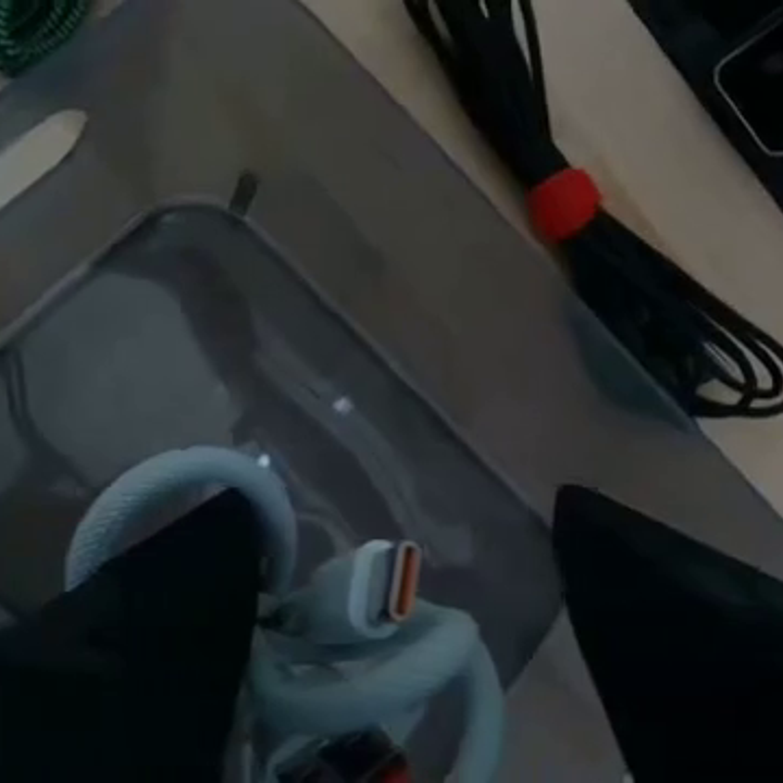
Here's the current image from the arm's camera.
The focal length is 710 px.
To fit around the red strap seen at [564, 196], the fingers should spread 0.022 metres.
